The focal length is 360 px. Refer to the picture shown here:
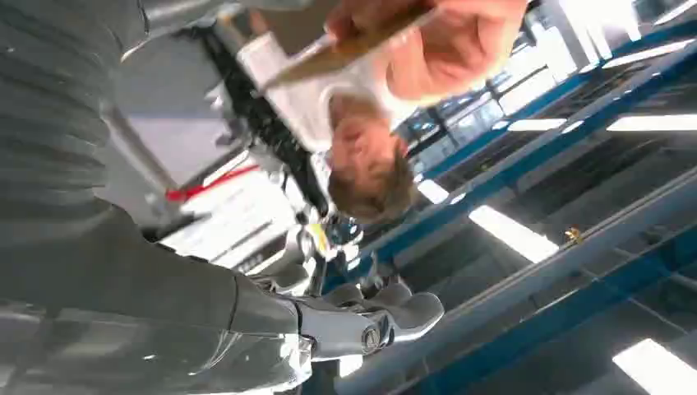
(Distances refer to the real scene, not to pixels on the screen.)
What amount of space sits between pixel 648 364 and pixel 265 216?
5819mm

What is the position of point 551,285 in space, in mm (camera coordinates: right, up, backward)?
(1453, -607, -2525)

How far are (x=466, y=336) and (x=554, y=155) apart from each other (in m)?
2.56

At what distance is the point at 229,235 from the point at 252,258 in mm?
614

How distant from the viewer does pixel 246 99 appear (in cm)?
222.1

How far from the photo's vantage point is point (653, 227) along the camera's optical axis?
7.819 ft

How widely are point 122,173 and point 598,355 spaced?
254.3 centimetres

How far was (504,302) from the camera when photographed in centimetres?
251.1

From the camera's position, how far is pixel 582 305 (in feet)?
7.03

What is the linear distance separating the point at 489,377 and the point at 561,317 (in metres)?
0.59

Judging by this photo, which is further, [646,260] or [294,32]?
[646,260]

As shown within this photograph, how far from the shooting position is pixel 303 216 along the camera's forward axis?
203.0cm

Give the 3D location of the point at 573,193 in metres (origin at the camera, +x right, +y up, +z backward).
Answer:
(2.185, 0.063, -3.435)

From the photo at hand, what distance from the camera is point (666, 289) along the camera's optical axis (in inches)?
80.98

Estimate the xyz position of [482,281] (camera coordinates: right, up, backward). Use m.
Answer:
(1.231, -0.749, -3.256)

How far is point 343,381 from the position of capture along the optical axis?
2.66 metres

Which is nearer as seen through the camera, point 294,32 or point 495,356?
point 294,32

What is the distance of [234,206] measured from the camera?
21.432ft

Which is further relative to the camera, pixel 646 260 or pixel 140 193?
pixel 646 260

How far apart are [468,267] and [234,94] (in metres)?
2.62

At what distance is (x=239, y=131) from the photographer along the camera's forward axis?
2041 mm

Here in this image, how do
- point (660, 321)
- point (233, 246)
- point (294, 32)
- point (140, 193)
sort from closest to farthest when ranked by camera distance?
point (294, 32)
point (140, 193)
point (660, 321)
point (233, 246)

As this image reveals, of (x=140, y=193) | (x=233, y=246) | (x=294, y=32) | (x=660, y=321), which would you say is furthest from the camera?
(x=233, y=246)
